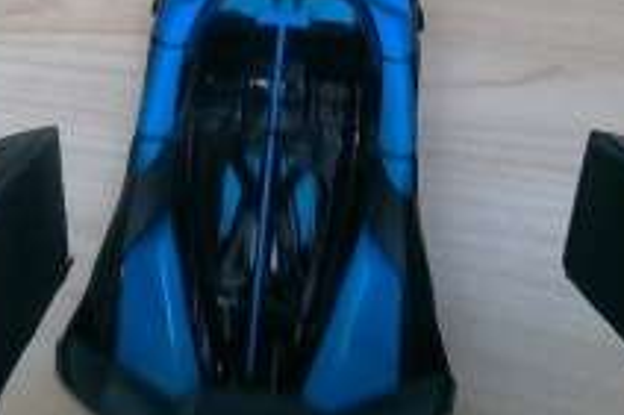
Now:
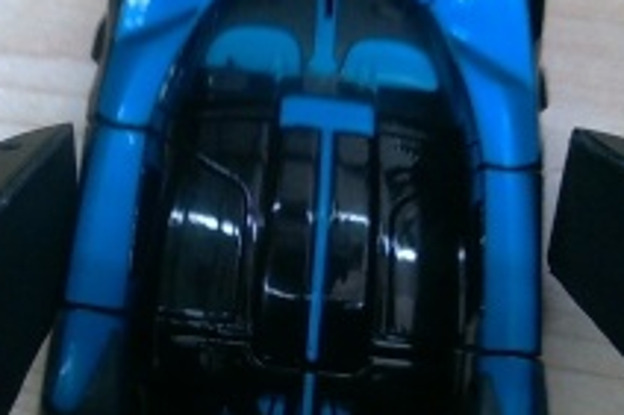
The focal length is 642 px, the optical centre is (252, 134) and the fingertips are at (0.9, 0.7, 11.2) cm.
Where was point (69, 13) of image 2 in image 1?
[133, 8]
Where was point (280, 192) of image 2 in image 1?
[256, 62]
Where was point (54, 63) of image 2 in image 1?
[125, 36]
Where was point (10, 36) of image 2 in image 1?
[97, 23]
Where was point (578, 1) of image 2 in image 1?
out of view
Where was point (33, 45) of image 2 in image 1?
[111, 27]
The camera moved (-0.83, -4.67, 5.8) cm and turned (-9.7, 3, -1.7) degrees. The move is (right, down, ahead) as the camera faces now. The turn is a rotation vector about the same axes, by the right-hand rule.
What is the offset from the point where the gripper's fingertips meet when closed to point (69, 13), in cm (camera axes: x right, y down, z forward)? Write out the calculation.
Same point in image 1: (133, 8)
Lens distortion: small
With the camera's turn undone = (133, 8) rotated by (9.7, -3, 1.7) degrees = (97, -116)
Disparity in y = -116 - 13 = -129 px
Pixels from centre = -116 - 134 = -250 px
Depth = (focal length * move down - pixels from centre * move ahead) / disparity = (642 * (-4.67) - (-250) * 5.8) / (-129) = (-2998.14 - (-1450)) / (-129) = -1548.14 / (-129) = 12.0 cm
Right of the camera = (x - centre x) * depth / focal length = (69 - 252) * 12.0 / 642 = -3.4 cm
Down from the camera = (y - centre y) * depth / focal length = (13 - 134) * 12.0 / 642 = -2.3 cm
Offset = (right, down, depth) - fingertips = (-3.4, -2.3, 12.0) - (0.9, 0.7, 11.2) = (-4.3, -3.0, 0.8) cm
Is that point where the fingertips would close? no
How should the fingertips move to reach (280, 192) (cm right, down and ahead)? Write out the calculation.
Same point in image 1: (256, 62)
Lens distortion: small
With the camera's turn undone = (256, 62) rotated by (9.7, -3, 1.7) degrees = (226, -52)
Disparity in y = -52 - 192 = -244 px
Pixels from centre = -52 - 134 = -186 px
Depth = (focal length * move down - pixels from centre * move ahead) / disparity = (642 * (-4.67) - (-186) * 5.8) / (-244) = (-2998.14 - (-1078.8)) / (-244) = -1919.34 / (-244) = 7.9 cm
Right of the camera = (x - centre x) * depth / focal length = (280 - 252) * 7.9 / 642 = 0.3 cm
Down from the camera = (y - centre y) * depth / focal length = (192 - 134) * 7.9 / 642 = 0.7 cm
Offset = (right, down, depth) - fingertips = (0.3, 0.7, 7.9) - (0.9, 0.7, 11.2) = (-0.6, 0.0, -3.3) cm
Is that point where the fingertips would close? maybe
